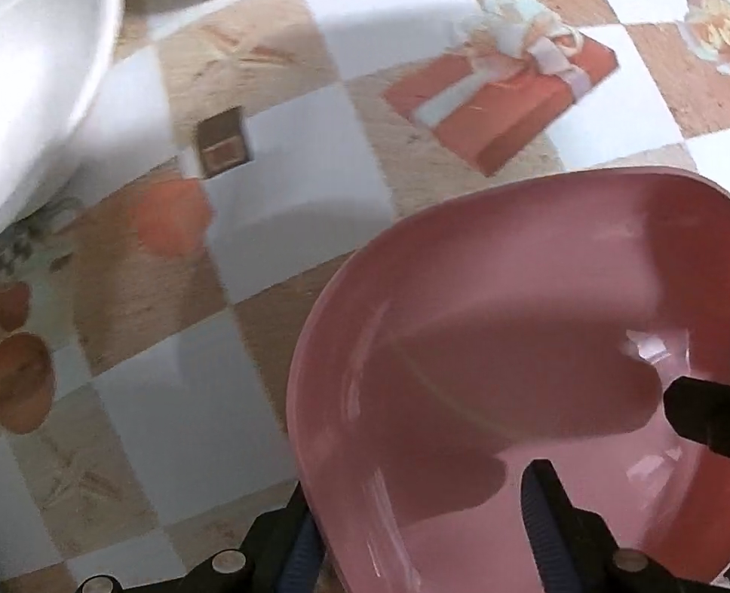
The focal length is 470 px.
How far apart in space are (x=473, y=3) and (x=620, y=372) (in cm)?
15.9

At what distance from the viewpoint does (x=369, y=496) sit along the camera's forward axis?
0.390ft

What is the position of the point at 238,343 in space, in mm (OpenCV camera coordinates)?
(-46, 16, 163)

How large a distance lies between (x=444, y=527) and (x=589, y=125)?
15.9 cm

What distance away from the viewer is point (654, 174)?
10.3 cm

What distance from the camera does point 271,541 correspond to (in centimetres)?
8.1

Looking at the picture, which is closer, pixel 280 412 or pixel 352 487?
pixel 352 487

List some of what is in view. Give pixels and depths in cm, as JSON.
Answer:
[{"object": "checkered table", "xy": [327, 91], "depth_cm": 16.6}, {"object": "pink squarish plate", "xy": [537, 385], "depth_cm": 12.4}]

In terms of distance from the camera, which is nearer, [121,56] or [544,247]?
[544,247]

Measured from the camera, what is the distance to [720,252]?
10.7 centimetres

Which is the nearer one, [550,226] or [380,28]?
[550,226]

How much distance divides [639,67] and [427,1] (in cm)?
9.7

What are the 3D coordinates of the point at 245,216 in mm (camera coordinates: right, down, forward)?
(-44, -30, 165)

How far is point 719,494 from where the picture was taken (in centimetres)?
11.3

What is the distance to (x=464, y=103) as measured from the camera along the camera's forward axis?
164mm

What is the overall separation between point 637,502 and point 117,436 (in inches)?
7.75

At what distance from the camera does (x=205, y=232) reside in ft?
0.541

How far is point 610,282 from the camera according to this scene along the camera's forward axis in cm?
12.2
